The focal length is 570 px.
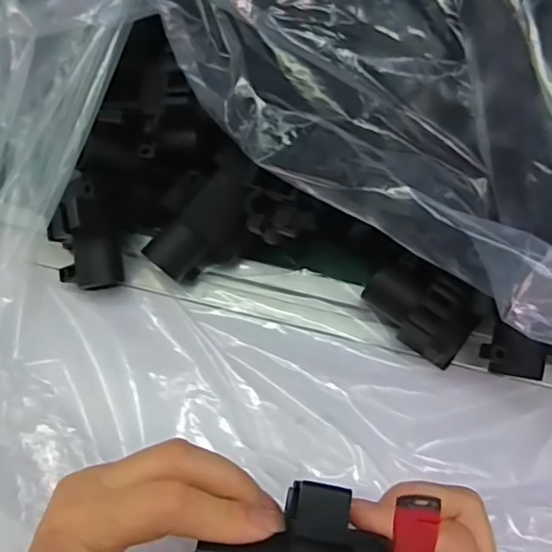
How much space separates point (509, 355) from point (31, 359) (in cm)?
28.4

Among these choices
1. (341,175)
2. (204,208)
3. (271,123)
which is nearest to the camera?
(341,175)

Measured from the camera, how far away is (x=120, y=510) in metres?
0.192

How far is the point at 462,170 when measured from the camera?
33.3 cm

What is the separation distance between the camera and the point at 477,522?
22.6 centimetres

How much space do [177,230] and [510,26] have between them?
0.212 metres

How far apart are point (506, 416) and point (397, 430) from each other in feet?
0.225

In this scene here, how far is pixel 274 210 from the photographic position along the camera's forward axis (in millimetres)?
347

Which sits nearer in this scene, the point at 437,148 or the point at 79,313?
the point at 437,148

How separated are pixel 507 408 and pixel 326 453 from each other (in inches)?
4.51

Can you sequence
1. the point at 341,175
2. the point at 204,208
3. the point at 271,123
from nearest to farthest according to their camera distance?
the point at 341,175, the point at 271,123, the point at 204,208

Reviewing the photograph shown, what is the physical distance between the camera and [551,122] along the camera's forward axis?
26.8 centimetres

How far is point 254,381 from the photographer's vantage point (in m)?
0.354

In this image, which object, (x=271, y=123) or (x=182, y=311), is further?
(x=182, y=311)

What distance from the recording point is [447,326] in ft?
1.110

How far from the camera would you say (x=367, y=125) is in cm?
33.9

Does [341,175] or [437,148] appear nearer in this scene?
[341,175]

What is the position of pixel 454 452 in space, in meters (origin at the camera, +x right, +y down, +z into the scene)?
(0.107, 0.106, 0.337)

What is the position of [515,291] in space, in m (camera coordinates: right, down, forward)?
(0.119, 0.008, 0.285)

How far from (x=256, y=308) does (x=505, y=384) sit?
0.548ft

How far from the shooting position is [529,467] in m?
0.339

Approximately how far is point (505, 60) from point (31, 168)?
28.5 centimetres

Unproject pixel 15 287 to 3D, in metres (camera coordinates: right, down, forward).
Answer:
(-0.163, 0.007, 0.354)
